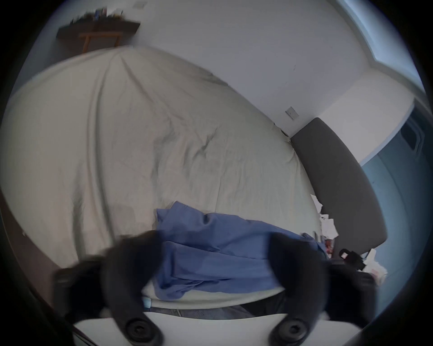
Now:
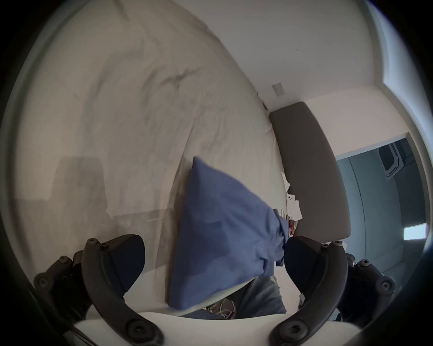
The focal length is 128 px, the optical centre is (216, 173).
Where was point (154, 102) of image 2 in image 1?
[193, 174]
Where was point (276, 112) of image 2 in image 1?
[296, 136]
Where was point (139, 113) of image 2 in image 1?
[185, 184]
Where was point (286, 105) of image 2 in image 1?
[303, 126]
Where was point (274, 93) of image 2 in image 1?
[289, 118]
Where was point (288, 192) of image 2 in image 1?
[321, 212]
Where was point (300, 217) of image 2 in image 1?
[336, 235]
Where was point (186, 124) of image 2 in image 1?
[215, 183]
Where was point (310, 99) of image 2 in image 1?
[323, 112]
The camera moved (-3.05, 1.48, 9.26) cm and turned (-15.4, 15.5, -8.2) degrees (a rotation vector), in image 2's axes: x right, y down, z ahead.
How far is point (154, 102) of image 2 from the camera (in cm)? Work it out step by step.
Match in image 1: (193, 174)
Lens distortion: too large to triangulate
Depth by eye ≈ 13.9 cm
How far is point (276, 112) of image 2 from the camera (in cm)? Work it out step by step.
Match in image 1: (296, 136)
Lens distortion: too large to triangulate
Depth by eye ≈ 133.4 cm
